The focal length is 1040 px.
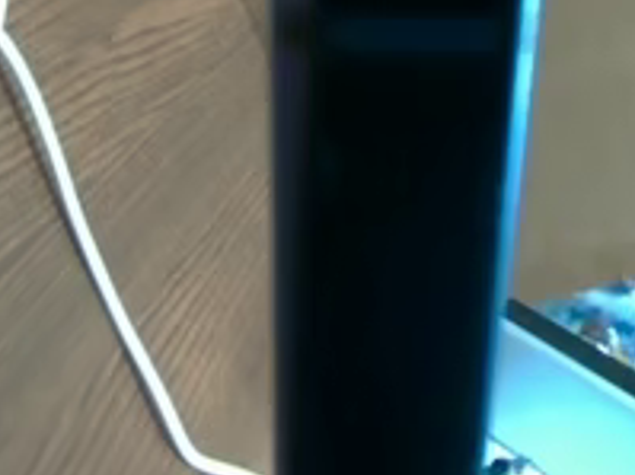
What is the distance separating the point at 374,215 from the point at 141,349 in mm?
645

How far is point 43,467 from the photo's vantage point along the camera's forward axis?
22.39 inches

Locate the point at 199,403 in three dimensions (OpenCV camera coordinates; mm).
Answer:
(-81, 113, 721)

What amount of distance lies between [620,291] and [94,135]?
593 millimetres

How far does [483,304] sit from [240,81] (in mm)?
888

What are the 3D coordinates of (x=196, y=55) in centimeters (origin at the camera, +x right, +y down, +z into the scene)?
(-10.1, -15.2, 85.9)

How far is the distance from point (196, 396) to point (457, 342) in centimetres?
68.3

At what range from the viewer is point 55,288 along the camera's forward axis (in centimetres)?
61.7

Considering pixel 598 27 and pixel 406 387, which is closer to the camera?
pixel 406 387

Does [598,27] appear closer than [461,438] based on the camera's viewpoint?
No

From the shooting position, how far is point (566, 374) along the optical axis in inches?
5.17

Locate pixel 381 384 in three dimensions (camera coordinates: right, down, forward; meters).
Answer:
(0.003, 0.007, 0.051)

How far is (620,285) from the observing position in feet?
3.39

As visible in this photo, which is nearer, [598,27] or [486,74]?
[486,74]

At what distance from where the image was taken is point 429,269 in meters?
0.05

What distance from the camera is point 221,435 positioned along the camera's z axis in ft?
2.41

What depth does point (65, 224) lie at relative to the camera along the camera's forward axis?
642 mm

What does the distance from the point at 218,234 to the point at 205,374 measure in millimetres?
122

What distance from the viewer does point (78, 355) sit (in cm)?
61.8

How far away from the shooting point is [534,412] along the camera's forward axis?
130 millimetres
